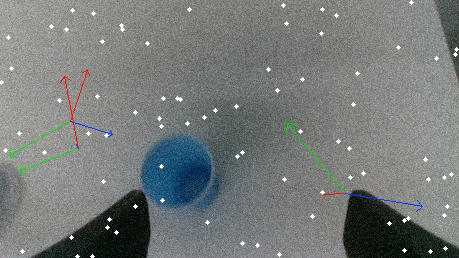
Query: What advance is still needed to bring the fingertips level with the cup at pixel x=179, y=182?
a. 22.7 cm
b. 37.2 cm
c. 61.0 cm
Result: a
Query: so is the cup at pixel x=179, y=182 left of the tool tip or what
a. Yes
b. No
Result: a
